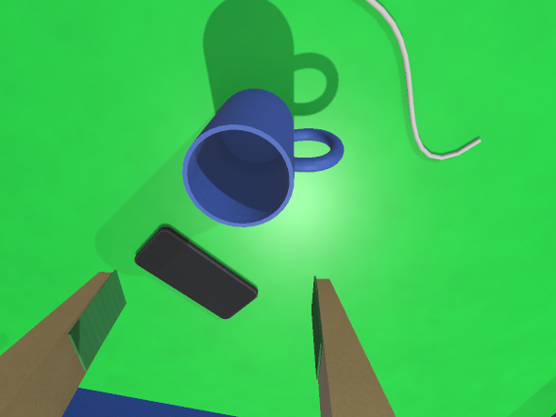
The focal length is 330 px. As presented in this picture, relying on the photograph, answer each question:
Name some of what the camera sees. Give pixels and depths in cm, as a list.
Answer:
- mug (249,163): 31.2 cm
- phone (194,274): 38.3 cm

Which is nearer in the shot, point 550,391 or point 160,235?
point 160,235

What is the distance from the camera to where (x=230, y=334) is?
1.465ft

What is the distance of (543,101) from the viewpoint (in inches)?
11.02

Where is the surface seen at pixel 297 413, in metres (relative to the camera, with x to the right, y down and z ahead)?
(0.033, 0.342, 0.539)

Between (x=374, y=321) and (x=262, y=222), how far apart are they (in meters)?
0.279

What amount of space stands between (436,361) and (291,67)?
17.17 inches

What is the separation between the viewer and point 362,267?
1.241 ft

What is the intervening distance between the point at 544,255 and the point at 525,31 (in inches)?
9.37

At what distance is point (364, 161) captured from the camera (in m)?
0.314

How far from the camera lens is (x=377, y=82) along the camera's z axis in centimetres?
27.8

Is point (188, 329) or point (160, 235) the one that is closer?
point (160, 235)

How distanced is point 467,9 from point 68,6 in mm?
308

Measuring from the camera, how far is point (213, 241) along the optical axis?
369mm

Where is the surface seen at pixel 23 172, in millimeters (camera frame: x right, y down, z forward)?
(-260, -37, 335)

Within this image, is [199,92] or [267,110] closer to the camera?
[267,110]

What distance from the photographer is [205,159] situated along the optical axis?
0.812ft

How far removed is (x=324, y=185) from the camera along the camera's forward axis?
328 mm
